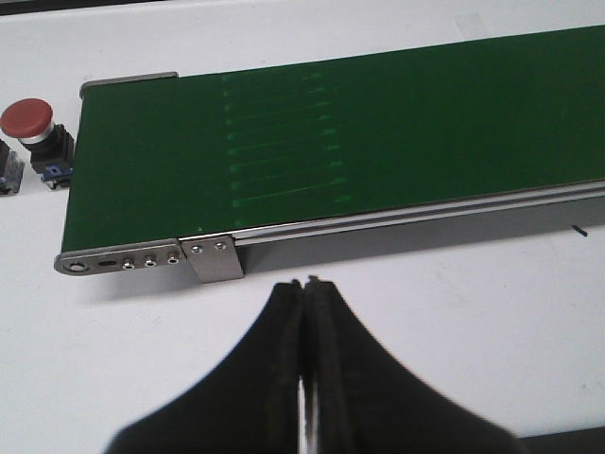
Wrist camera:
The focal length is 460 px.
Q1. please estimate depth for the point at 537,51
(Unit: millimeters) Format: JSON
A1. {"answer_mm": 387}

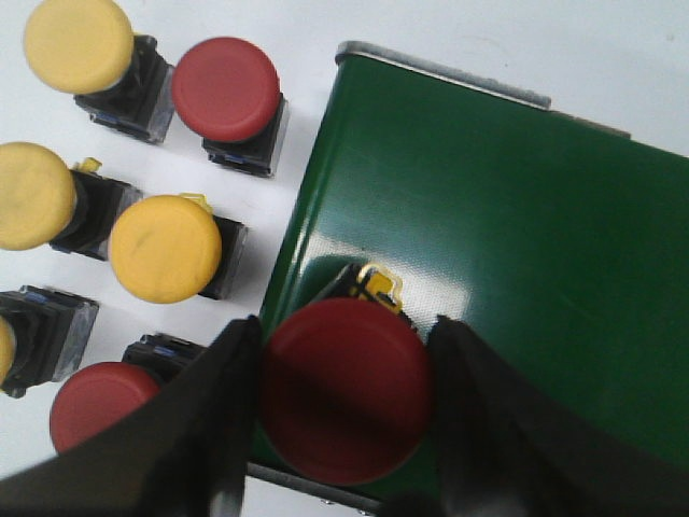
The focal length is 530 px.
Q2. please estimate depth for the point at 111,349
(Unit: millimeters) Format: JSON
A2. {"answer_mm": 253}

